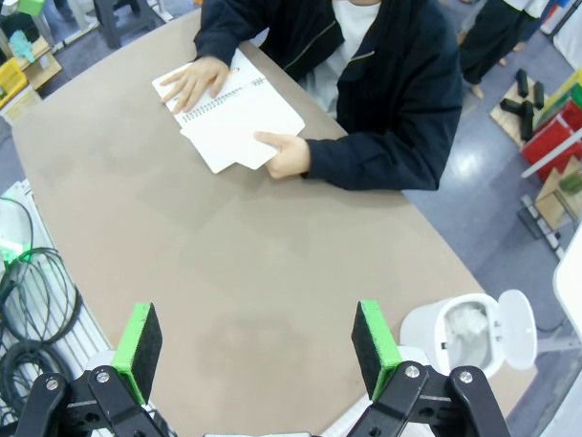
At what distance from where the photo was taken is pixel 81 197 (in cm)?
58.9

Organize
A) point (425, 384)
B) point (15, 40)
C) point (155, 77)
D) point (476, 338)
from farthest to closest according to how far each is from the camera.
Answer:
point (15, 40), point (155, 77), point (476, 338), point (425, 384)

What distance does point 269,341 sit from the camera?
542 millimetres

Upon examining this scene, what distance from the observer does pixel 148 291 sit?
1.800 ft

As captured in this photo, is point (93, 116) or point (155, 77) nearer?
point (93, 116)

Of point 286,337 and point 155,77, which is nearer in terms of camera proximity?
point 286,337

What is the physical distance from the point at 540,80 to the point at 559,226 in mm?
1431

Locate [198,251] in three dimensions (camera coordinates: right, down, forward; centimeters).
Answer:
(-15.9, 5.5, 58.1)

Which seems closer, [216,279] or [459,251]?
[216,279]

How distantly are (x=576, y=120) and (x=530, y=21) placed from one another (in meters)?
0.742

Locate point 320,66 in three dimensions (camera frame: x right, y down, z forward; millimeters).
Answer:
(73, -373, 799)

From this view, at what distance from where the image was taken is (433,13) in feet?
1.689

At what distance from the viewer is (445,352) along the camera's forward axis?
435 mm

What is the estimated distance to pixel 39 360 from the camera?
1.906 ft

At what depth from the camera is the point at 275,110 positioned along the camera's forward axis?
0.686 meters

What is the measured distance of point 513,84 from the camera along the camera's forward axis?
206.2 centimetres

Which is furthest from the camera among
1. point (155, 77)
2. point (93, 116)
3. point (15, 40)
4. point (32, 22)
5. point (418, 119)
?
point (32, 22)

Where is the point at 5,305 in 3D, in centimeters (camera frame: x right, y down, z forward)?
(-68.5, 20.3, 61.3)

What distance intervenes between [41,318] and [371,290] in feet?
2.343

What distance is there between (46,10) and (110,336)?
275.1cm

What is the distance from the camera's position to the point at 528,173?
174.5cm

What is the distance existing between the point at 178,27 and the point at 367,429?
0.915 m

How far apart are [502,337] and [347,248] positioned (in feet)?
1.004
